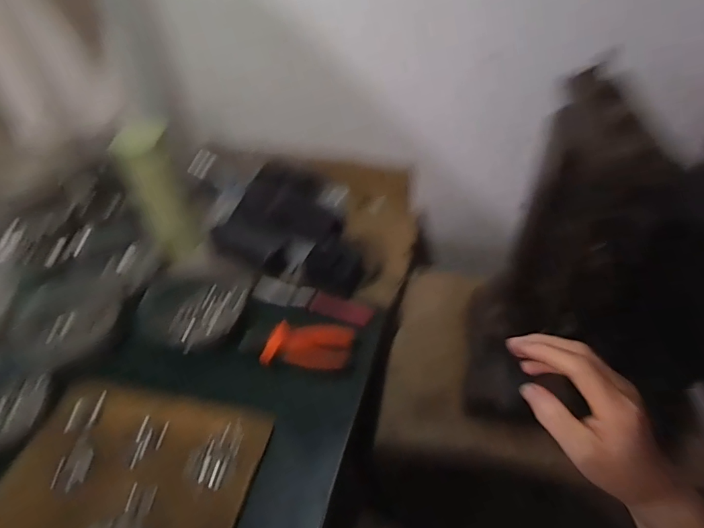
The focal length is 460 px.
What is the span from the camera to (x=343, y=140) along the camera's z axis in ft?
2.44

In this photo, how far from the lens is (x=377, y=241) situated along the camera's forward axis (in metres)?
0.72

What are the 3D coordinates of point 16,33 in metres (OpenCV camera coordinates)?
(-0.578, -0.401, 0.847)

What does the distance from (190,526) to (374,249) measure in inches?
16.60

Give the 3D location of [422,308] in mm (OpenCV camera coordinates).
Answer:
(107, 67, 675)

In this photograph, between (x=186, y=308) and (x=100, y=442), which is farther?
(x=186, y=308)

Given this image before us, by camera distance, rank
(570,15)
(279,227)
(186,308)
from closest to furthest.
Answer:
(570,15) → (186,308) → (279,227)

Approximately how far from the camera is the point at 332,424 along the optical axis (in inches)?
21.38

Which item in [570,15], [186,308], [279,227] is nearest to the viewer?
[570,15]

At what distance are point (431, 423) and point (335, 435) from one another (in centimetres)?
11.9

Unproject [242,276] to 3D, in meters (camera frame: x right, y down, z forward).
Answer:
(-0.161, 0.018, 0.696)

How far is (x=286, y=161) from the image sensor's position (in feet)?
2.61

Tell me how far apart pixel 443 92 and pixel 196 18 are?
0.37 metres

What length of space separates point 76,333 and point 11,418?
0.369 feet

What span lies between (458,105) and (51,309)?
62.3cm

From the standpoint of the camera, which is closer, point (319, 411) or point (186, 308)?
point (319, 411)

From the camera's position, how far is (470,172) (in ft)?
2.17

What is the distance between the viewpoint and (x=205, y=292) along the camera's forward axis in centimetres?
67.5

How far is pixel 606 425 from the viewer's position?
0.30 meters

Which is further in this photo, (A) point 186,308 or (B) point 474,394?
(A) point 186,308

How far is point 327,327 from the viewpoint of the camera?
621mm

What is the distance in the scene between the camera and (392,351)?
0.64 m

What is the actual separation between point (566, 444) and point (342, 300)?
40.4 centimetres
